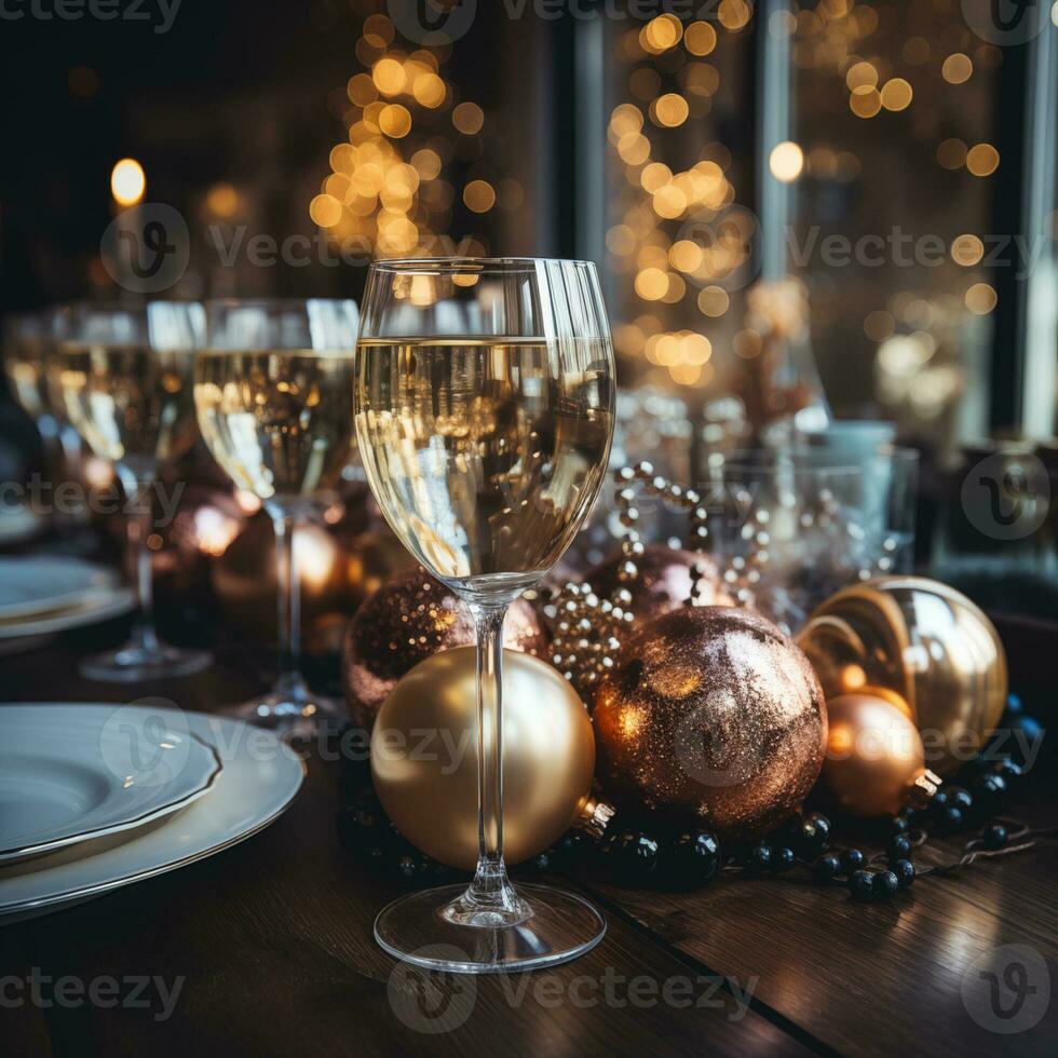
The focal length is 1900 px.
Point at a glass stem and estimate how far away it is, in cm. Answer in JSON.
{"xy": [491, 866], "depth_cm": 60.7}
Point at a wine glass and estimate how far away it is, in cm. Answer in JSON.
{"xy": [486, 523], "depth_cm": 58.2}
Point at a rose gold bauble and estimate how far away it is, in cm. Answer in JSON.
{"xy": [713, 721], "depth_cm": 64.2}
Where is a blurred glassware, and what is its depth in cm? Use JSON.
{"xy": [282, 455], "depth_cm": 84.8}
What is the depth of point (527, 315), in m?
0.577
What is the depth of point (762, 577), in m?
0.810
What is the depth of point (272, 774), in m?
0.673
